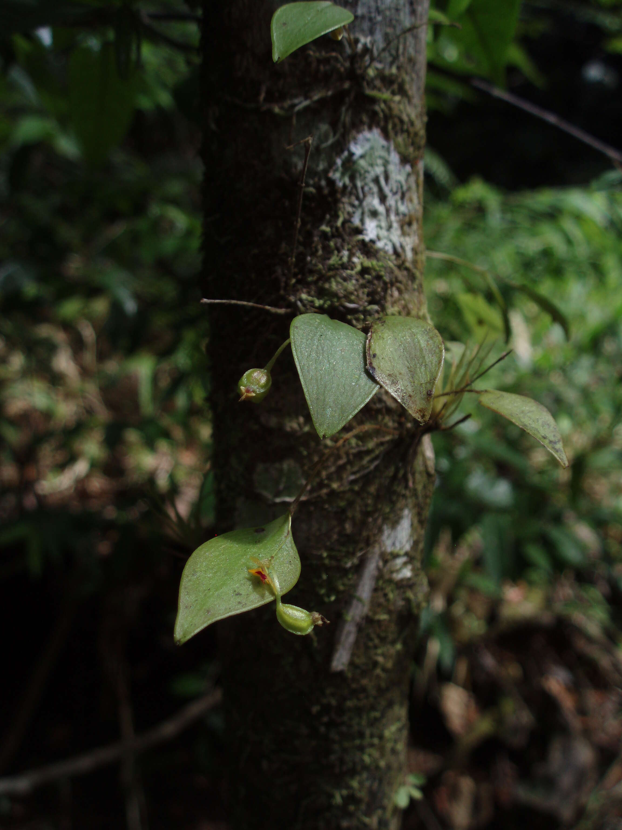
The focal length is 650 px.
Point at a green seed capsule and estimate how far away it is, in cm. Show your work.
Pixel: (298, 618)
Opposite edges: (276, 611), (327, 623)
Size in the image = sqrt((327 - 276)**2 + (623 - 611)**2) = 52 px
Real size ~ 1.7 cm
Distance from the camera = focal length * real size / size in the image = 650 * 1.7 / 52 = 21.2 cm
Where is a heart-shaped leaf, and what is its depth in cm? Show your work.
Pixel: (331, 370)
Opposite edges: (318, 314), (342, 425)
Size in the image = sqrt((342 - 318)**2 + (425 - 314)**2) = 114 px
Real size ~ 3.5 cm
Distance from the camera = focal length * real size / size in the image = 650 * 3.5 / 114 = 20.0 cm
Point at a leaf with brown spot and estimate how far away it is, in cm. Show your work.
Pixel: (406, 361)
Opposite edges: (391, 317), (426, 420)
Size in the image = sqrt((426 - 391)**2 + (420 - 317)**2) = 109 px
Real size ~ 3.5 cm
Distance from the camera = focal length * real size / size in the image = 650 * 3.5 / 109 = 20.9 cm
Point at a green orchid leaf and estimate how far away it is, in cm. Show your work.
Pixel: (232, 576)
Opposite edges: (176, 619), (290, 533)
Size in the image = sqrt((290 - 176)**2 + (619 - 533)**2) = 143 px
Real size ~ 4.5 cm
Distance from the camera = focal length * real size / size in the image = 650 * 4.5 / 143 = 20.5 cm
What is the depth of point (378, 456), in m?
0.26
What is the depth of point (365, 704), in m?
0.28
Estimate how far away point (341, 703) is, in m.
0.27
